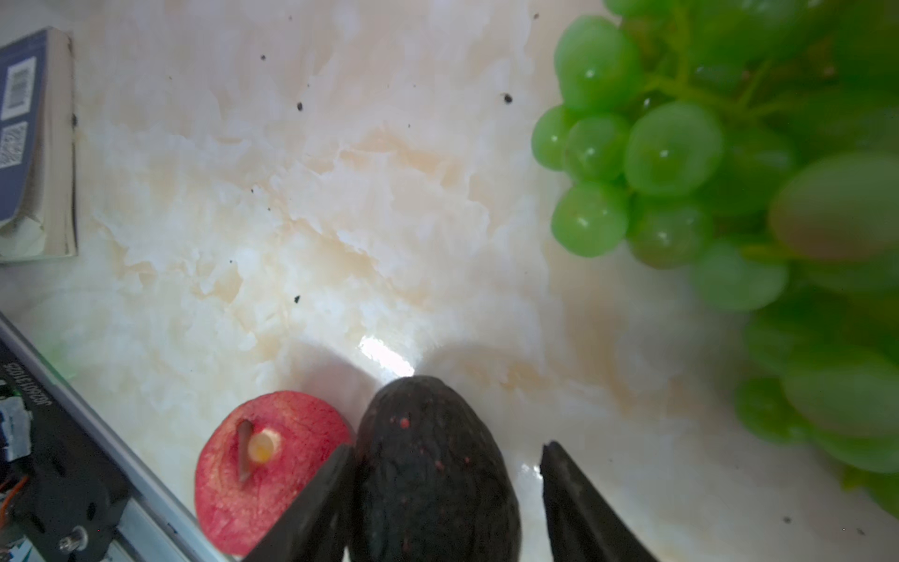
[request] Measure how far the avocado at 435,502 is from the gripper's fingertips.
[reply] 1.3 centimetres
